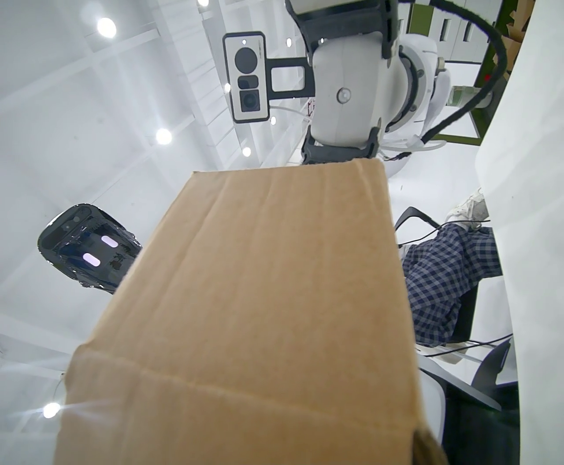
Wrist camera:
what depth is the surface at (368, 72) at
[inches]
Approximately 4.1 inches.
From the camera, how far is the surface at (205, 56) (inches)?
142.4 inches, roughly.
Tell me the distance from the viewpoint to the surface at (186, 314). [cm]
Maybe 6.5 centimetres.
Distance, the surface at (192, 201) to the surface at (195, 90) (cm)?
Straight line: 440.2 centimetres.
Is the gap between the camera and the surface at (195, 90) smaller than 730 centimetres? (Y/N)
Y
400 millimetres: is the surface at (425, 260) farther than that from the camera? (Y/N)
Y
